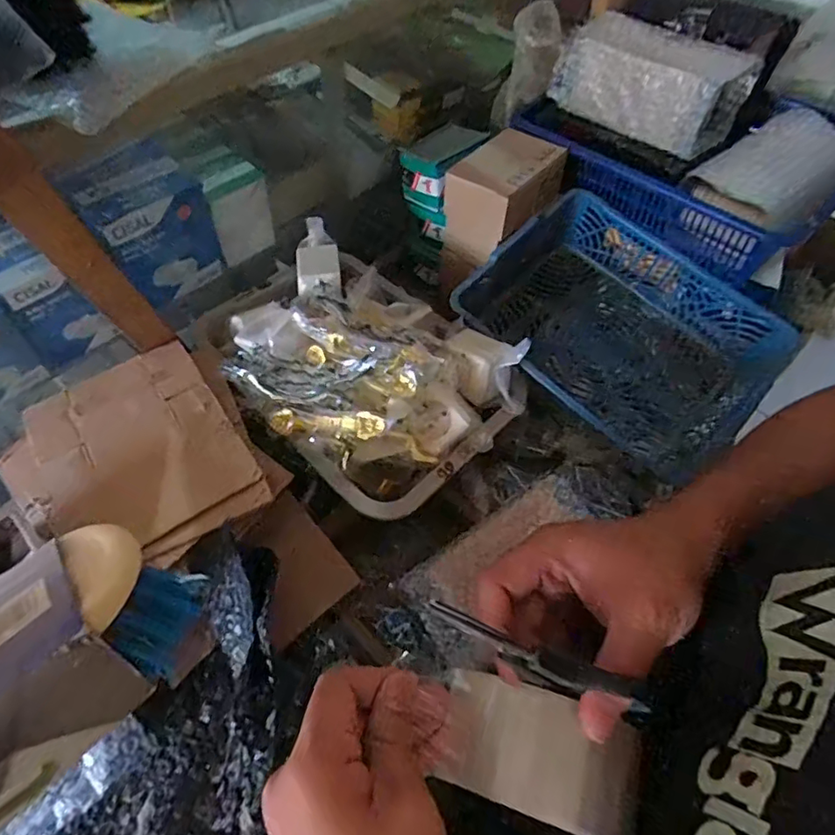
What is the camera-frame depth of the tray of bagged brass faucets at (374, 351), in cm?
58.2
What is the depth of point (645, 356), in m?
0.568
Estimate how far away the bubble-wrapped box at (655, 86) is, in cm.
61.3
